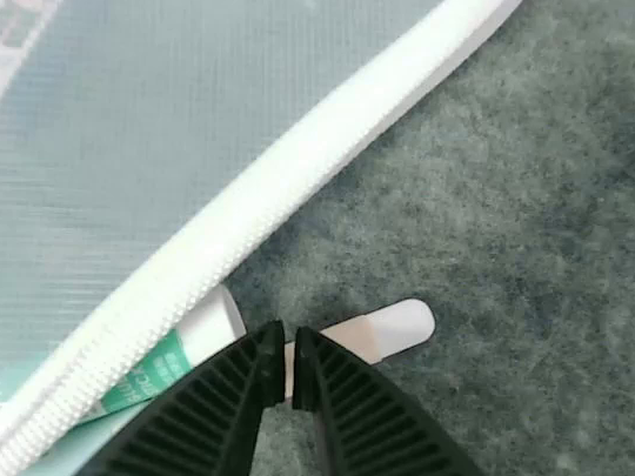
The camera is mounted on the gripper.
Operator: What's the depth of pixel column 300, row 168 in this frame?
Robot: The camera is 0.117 metres from pixel column 300, row 168.
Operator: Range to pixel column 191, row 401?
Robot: The depth is 0.098 metres.
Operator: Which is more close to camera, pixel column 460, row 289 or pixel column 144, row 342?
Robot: Pixel column 144, row 342 is closest.
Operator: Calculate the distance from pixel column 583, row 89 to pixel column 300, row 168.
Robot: Looks like 0.082 metres.
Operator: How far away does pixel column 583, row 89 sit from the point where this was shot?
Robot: Its depth is about 0.142 metres.
